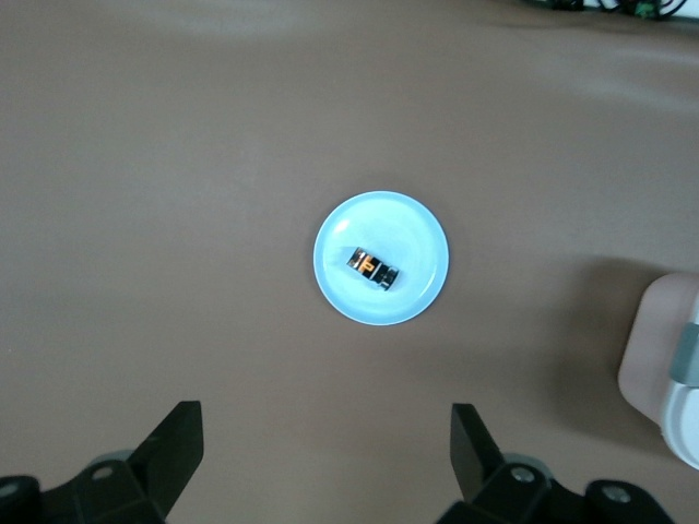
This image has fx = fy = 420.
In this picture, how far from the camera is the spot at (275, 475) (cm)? approximately 62.6 cm
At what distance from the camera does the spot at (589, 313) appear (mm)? approximately 595 mm
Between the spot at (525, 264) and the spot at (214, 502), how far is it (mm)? approximately 579 mm
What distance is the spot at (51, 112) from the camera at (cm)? approximately 61.4 cm
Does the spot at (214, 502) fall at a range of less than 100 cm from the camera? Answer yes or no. yes
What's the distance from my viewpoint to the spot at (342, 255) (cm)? approximately 60.3 cm
